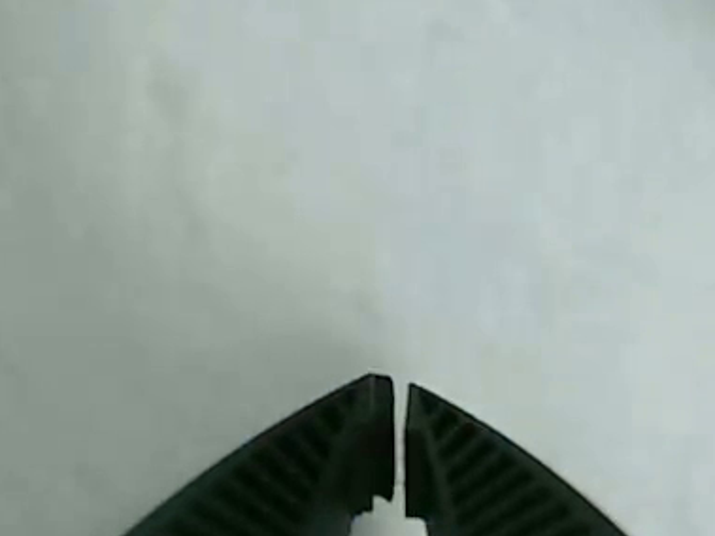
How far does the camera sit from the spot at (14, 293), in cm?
14.7 centimetres.

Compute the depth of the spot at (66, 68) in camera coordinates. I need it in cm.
15.1 centimetres.

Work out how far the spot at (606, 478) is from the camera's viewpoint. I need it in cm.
13.6 centimetres.

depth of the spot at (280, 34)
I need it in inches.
5.9 inches.

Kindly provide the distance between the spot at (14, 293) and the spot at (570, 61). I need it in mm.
101 millimetres.

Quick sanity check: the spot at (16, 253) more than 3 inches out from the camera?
Yes.

